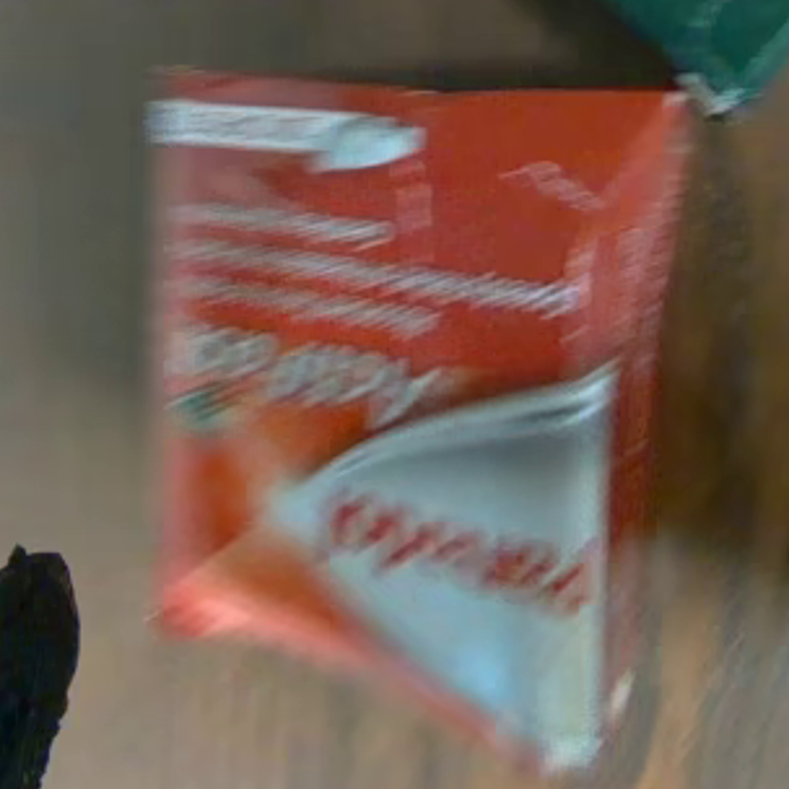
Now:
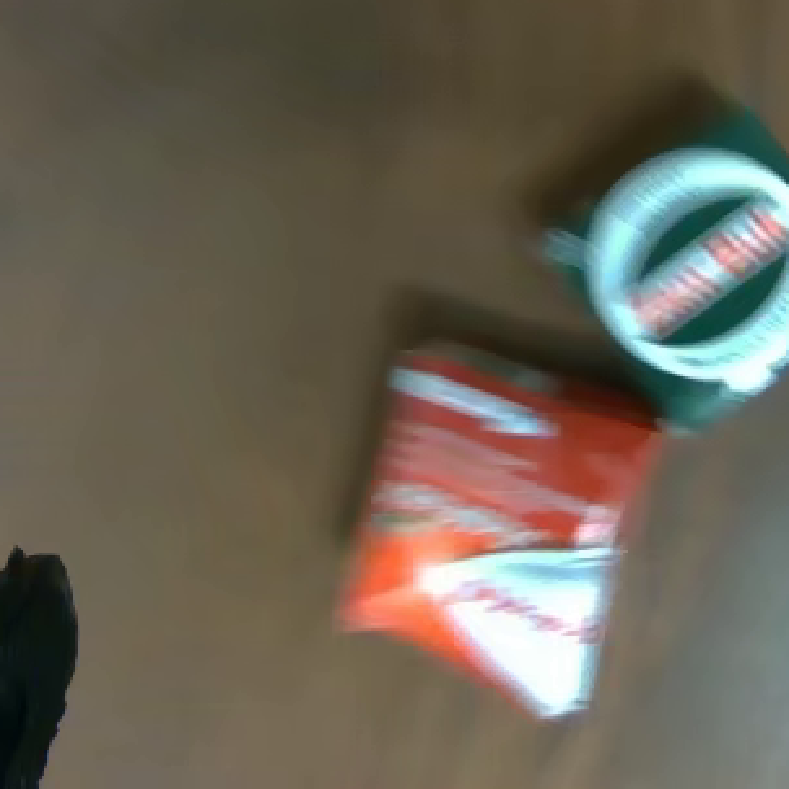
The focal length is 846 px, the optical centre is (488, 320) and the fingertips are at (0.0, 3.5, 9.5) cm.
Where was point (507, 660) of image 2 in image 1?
[451, 661]
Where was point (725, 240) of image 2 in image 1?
out of view
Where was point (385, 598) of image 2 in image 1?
[213, 569]
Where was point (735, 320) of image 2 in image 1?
out of view
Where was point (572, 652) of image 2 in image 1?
[568, 627]
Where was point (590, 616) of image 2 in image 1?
[593, 536]
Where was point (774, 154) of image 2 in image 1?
out of view
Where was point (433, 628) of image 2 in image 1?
[313, 613]
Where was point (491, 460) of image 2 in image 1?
[326, 239]
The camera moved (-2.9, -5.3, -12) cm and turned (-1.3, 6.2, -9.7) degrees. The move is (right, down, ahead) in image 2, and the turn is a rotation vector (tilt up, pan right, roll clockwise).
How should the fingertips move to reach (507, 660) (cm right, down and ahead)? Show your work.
Match in image 1: (451, 661)
Lens distortion: small
Corrected for the turn = (451, 661) rotated by (1.3, -6.2, 9.7) degrees = (304, 625)
Shift in x = 304 - 507 = -203 px
Pixels from centre = 304 - 488 = -184 px
Depth = (focal length · move right - pixels from centre · move ahead) / shift = (846 · (-2.9) - (-184) · (-12)) / (-203) = (-2453.4 - 2208) / (-203) = -4661.4 / (-203) = 23.0 cm
Right of the camera = (x - centre x) · depth / focal length = (507 - 488) · 23.0 / 846 = 0.5 cm
Down from the camera = (y - centre y) · depth / focal length = (660 - 320) · 23.0 / 846 = 9.2 cm
From the fingertips = (right, down, depth) - fingertips = (0.5, 9.2, 23.0) - (0.0, 3.5, 9.5) = (0.5, 5.7, 13.5) cm
Would the fingertips close on that exact spot? no
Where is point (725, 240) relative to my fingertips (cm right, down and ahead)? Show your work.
Match in image 1: out of view, so can't triangulate
Estimated depth ≈ 20.8 cm
Right of the camera = (x - centre x) · depth / focal length = (725 - 488) · 20.8 / 846 = 5.8 cm
Down from the camera = (y - centre y) · depth / focal length = (240 - 320) · 20.8 / 846 = -2.0 cm
From the fingertips = (right, down, depth) - fingertips = (5.8, -2.0, 20.8) - (0.0, 3.5, 9.5) = (5.8, -5.5, 11.3) cm
Would the fingertips close on that exact spot? no
